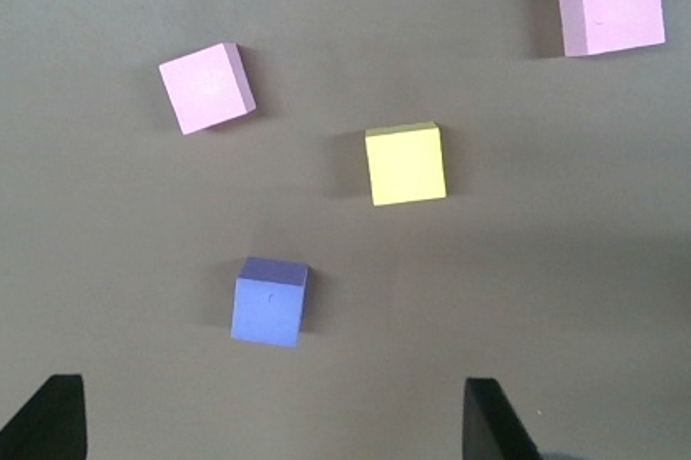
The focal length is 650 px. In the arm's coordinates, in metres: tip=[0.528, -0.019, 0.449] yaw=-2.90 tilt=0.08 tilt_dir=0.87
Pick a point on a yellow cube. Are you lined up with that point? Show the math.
Yellow cube: at (406, 171)
Where the gripper would land: (335, 171)
Offset right in the image ≈ 0.062 m
Offset up in the image ≈ 0.008 m
Image right, in the arm's axes = (cos(yaw), sin(yaw)) = (cos(-2.90), sin(-2.90)) = (-0.971, -0.239)
Image up, in the arm's axes = (-sin(yaw), cos(yaw)) = (0.239, -0.971)
Move = offset right · image right + offset up · image up = 0.062 · (-0.971, -0.239) + 0.008 · (0.239, -0.971) = (-0.058, -0.023) m
Goal = tip + move = (0.528, -0.019) + (-0.058, -0.023) = (0.470, -0.042) m
Distance to move = √((-0.058)² + (-0.023)²) = 0.062 m
Lined up (within 0.02 m)? 0.062 ≥ 0.02, so no
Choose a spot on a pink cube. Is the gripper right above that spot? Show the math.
Pink cube: at (206, 85)
Where the gripper would land: (335, 171)
Offset right in the image ≈ -0.107 m
Offset up in the image ≈ 0.084 m
Image right, in the arm's axes = (cos(yaw), sin(yaw)) = (cos(-2.90), sin(-2.90)) = (-0.971, -0.239)
Image up, in the arm's axes = (-sin(yaw), cos(yaw)) = (0.239, -0.971)
Move = offset right · image right + offset up · image up = -0.107 · (-0.971, -0.239) + 0.084 · (0.239, -0.971) = (0.124, -0.056) m
Goal = tip + move = (0.528, -0.019) + (0.124, -0.056) = (0.652, -0.075) m
Distance to move = √(0.124² + (-0.056)²) = 0.136 m
Lined up (within 0.02 m)? 0.136 ≥ 0.02, so no
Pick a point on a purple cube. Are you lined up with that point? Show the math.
Purple cube: at (269, 288)
Where the gripper would land: (335, 171)
Offset right in the image ≈ -0.058 m
Offset up in the image ≈ -0.097 m
Image right, in the arm's axes = (cos(yaw), sin(yaw)) = (cos(-2.90), sin(-2.90)) = (-0.971, -0.239)
Image up, in the arm's axes = (-sin(yaw), cos(yaw)) = (0.239, -0.971)
Move = offset right · image right + offset up · image up = -0.058 · (-0.971, -0.239) + (-0.097) · (0.239, -0.971) = (0.033, 0.108) m
Goal = tip + move = (0.528, -0.019) + (0.033, 0.108) = (0.561, 0.089) m
Distance to move = √(0.033² + 0.108²) = 0.113 m
Lined up (within 0.02 m)? 0.113 ≥ 0.02, so no
